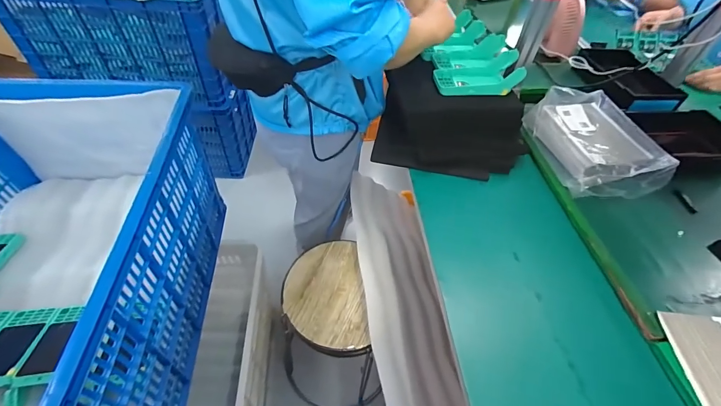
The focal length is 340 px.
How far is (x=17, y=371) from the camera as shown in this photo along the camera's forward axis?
0.548 m

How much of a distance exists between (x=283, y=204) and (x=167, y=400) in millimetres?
1181

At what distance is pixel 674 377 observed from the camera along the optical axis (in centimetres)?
45.8

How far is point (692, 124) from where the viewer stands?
2.702 ft

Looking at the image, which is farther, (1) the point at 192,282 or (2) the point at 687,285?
(1) the point at 192,282

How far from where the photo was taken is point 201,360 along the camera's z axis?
3.081 ft

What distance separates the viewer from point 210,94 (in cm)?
131.7

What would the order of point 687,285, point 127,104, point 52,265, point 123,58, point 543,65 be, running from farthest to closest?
point 123,58, point 543,65, point 127,104, point 52,265, point 687,285

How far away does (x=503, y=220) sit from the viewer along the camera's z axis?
650 millimetres

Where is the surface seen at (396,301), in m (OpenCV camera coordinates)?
(0.083, 0.226, 0.788)

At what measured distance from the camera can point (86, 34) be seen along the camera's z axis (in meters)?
1.157

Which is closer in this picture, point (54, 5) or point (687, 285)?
point (687, 285)

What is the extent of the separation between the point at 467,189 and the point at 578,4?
73.0 centimetres

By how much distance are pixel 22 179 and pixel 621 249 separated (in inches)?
52.77

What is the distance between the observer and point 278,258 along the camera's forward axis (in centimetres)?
175.4

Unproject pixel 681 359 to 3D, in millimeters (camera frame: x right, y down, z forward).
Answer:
(442, 215, 470)

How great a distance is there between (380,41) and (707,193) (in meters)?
0.752

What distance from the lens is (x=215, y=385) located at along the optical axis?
946mm

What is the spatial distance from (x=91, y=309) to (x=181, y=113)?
40.8cm

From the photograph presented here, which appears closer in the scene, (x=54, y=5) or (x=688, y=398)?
(x=688, y=398)

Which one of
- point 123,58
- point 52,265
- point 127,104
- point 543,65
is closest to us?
point 52,265

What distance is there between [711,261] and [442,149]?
50.2 centimetres

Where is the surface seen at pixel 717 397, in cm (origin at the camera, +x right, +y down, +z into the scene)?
(46.1, 25.0, 44.1)
